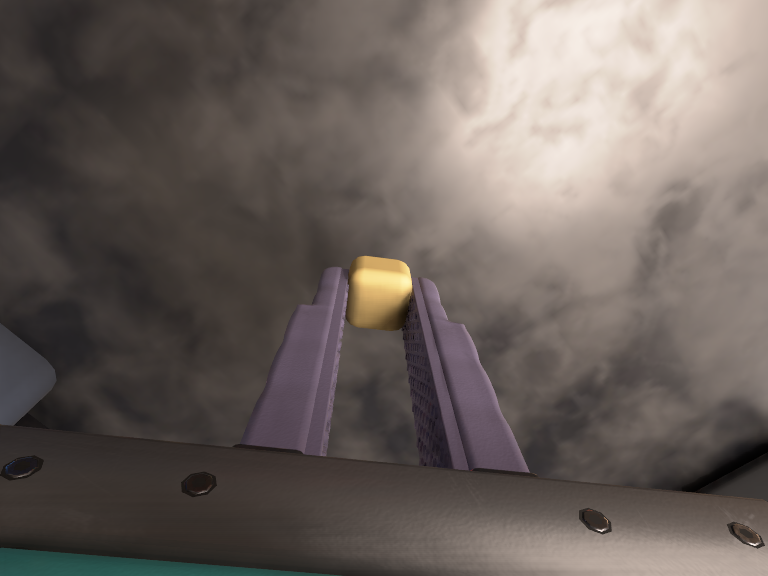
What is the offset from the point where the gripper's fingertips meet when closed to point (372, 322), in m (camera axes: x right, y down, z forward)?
(-0.001, 0.009, -0.017)

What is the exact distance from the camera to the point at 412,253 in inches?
10.52

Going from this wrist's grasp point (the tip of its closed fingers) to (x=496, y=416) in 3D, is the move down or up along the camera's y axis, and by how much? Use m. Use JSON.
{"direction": "down", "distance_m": 0.026}

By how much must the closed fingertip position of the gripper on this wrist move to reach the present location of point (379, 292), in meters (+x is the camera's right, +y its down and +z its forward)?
(0.002, -0.003, -0.022)

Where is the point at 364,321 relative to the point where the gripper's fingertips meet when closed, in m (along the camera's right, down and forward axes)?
(-0.004, 0.009, -0.017)

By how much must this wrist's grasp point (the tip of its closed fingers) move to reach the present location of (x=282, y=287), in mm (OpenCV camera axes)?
(-55, -5, 64)

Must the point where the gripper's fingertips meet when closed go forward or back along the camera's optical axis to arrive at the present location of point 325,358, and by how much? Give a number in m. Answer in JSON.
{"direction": "back", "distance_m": 0.080}

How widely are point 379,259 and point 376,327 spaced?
0.029 m

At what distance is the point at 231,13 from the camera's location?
0.722 feet

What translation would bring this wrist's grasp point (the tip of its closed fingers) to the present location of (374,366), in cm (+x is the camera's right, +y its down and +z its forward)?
(-0.2, 4.4, 8.6)

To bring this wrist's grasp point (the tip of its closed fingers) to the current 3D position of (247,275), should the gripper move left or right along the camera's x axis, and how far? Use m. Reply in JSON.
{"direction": "left", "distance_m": 0.074}

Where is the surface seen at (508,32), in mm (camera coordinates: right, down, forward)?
(59, -122, 227)

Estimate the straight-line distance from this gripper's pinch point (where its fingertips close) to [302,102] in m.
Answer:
0.107

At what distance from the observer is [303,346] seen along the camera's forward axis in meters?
0.132

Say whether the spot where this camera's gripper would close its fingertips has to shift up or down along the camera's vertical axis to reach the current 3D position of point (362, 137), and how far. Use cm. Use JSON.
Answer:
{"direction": "up", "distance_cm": 8.1}

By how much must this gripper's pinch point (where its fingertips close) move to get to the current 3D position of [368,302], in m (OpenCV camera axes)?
(-0.003, 0.001, -0.021)

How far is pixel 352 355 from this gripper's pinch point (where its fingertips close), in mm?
91

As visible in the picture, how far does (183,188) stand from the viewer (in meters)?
0.249

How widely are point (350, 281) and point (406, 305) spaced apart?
0.080ft

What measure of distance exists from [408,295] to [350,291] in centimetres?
2.3
